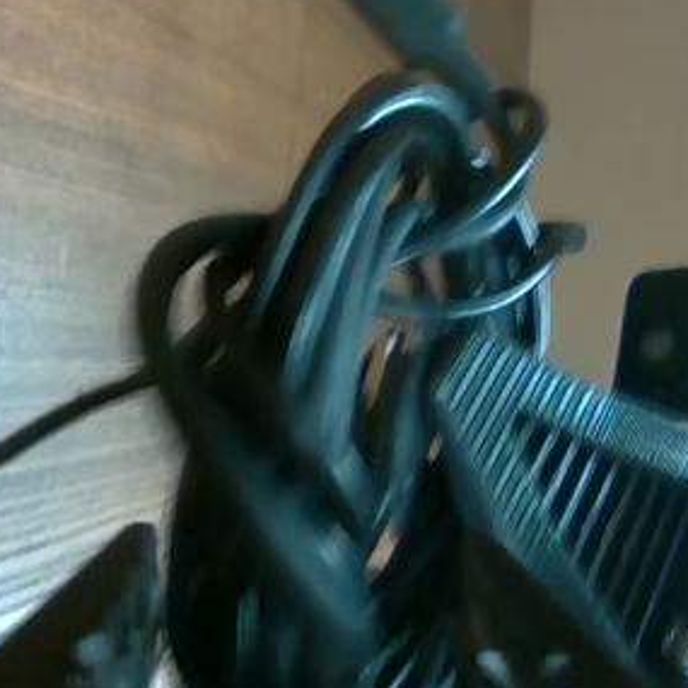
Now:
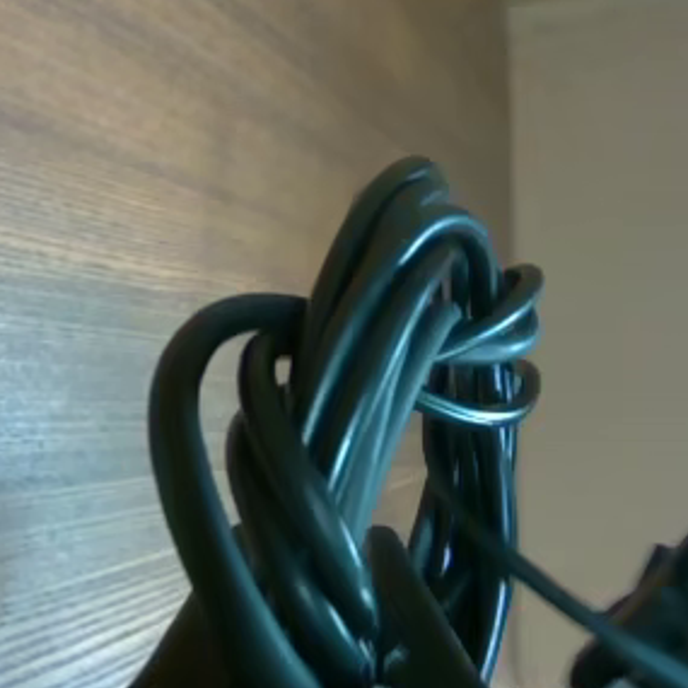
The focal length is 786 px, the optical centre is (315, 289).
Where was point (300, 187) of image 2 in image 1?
[278, 37]
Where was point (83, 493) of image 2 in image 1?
out of view
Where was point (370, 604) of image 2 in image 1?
on the gripper
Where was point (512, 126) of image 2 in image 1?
[531, 20]
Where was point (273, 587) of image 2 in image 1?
on the gripper
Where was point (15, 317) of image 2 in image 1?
out of view
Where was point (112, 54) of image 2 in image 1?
out of view
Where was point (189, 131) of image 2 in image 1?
out of view
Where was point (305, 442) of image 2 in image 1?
on the gripper
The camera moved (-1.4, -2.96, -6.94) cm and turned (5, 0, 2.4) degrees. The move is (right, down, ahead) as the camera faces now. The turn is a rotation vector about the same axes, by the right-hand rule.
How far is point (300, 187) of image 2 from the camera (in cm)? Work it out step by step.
In image 1: (278, 37)
Lens distortion: small
Without the rotation = (278, 37) rotated by (-5, 0, -2.4) degrees = (270, 112)
Disparity in y = 112 − 187 = -75 px
Pixels from centre = 112 − 289 = -177 px
Depth = (focal length × move down − pixels from centre × move ahead) ÷ disparity = (786 × (-2.96) − (-177) × (-6.94)) ÷ (-75) = (-2326.56 − 1228.38) ÷ (-75) = -3554.94 ÷ (-75) = 47.4 cm
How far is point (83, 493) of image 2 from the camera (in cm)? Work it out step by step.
In image 1: out of view, so can't triangulate
Depth ≈ 31.1 cm
